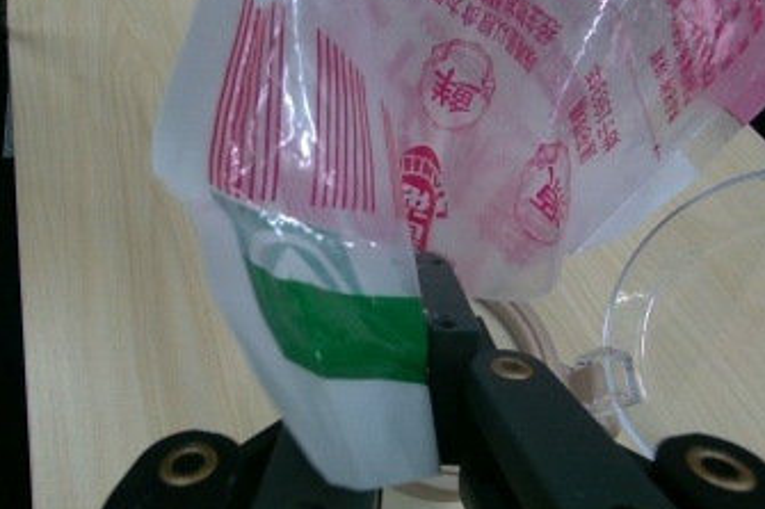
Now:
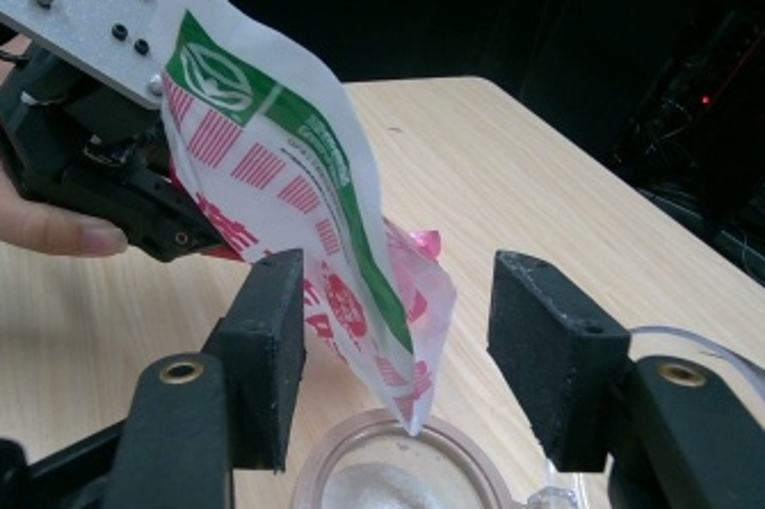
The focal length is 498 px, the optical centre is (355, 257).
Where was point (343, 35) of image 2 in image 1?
out of view
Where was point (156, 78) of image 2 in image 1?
out of view
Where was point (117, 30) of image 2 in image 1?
out of view
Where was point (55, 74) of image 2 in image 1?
out of view
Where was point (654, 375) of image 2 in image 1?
on the gripper
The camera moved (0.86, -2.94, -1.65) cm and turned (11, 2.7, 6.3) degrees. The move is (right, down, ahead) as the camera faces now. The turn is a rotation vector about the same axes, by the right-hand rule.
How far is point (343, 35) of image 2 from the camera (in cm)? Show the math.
Match in image 1: out of view, so can't triangulate
Estimated depth ≈ 138.6 cm
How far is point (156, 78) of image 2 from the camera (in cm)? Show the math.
Match in image 1: out of view, so can't triangulate
Estimated depth ≈ 14.9 cm
